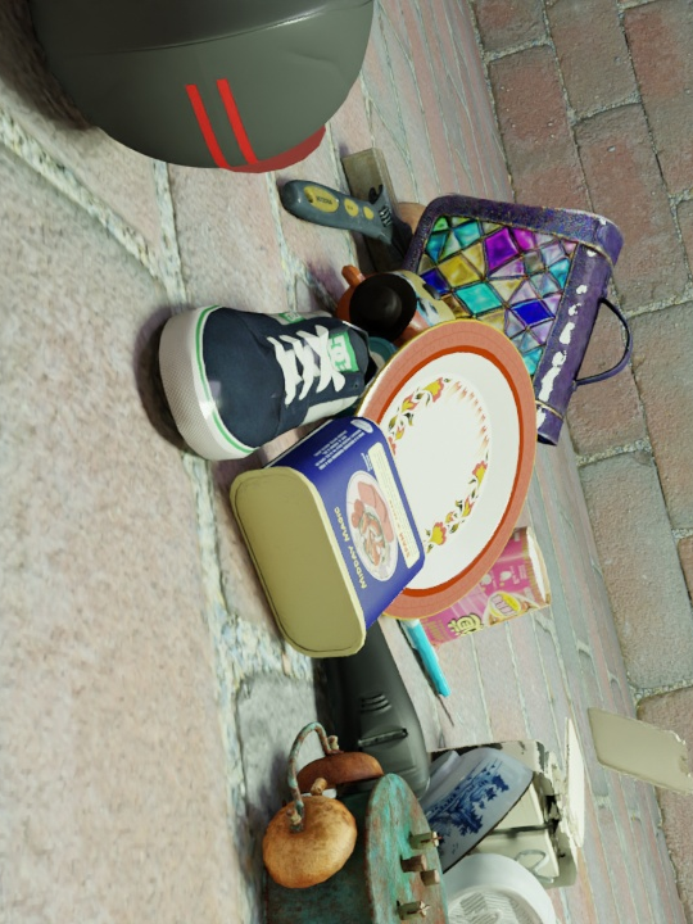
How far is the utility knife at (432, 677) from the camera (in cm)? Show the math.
Opposite edges: (399, 620), (453, 724)
Actual size across the line of sight ≈ 9.6 cm
Apparent size = √((453 − 399)² + (724 − 620)²) = 117 px
Focal length ≈ 1180 px
Distance from the camera = focal length × actual size / apparent size = 1180 × 9.6 / 117 = 96.8 cm
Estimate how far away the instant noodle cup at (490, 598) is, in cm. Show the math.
Opposite edges: (421, 622), (547, 576)
Actual size across the line of sight ≈ 11.4 cm
Apparent size = √((547 − 421)² + (622 − 576)²) = 134 px
Distance from the camera = focal length × actual size / apparent size = 1180 × 11.4 / 134 = 100.4 cm
